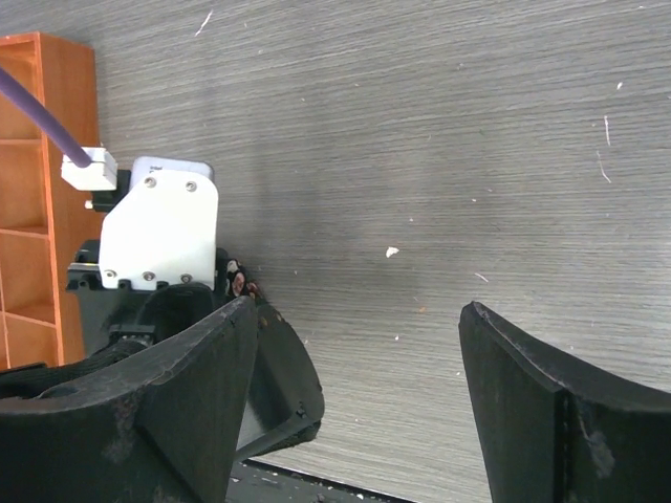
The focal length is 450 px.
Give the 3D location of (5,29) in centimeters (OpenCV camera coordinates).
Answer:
(-34.1, -23.0, 49.3)

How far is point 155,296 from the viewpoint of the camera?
0.25 meters

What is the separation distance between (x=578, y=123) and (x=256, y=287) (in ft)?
0.86

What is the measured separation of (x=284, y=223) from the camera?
0.36m

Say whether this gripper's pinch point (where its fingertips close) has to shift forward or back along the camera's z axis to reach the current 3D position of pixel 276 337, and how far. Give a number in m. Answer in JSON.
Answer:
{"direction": "forward", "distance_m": 0.036}

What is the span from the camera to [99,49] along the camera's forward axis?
0.43 metres

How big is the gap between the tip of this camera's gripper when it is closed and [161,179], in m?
0.14

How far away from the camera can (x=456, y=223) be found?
0.974 feet

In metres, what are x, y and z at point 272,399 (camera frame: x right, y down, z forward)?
(-0.023, 0.056, 0.171)

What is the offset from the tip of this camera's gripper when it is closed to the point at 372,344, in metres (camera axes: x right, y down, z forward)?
(0.021, 0.049, 0.187)

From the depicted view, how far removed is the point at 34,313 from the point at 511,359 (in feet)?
1.63

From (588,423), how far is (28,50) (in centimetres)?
51.5

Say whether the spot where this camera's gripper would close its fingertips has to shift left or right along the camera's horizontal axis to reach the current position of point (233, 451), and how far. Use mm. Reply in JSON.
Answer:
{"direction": "left", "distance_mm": 35}

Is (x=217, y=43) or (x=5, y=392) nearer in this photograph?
(x=5, y=392)

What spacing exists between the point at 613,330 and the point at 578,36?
17.5 cm

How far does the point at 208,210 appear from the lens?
0.811 feet

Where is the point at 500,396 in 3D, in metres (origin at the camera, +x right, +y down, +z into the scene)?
(0.039, 0.034, 0.104)

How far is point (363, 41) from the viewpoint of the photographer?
0.31 metres

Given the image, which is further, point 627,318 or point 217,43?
point 217,43

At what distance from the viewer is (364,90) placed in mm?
317

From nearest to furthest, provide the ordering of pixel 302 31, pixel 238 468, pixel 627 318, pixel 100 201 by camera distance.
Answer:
pixel 100 201
pixel 627 318
pixel 302 31
pixel 238 468

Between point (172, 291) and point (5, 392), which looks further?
point (172, 291)

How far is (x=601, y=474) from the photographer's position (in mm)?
60

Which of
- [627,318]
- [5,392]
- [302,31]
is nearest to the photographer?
[5,392]

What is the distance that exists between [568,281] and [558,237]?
0.03 metres

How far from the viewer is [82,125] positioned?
1.416ft

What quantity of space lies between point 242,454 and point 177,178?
14.0 cm
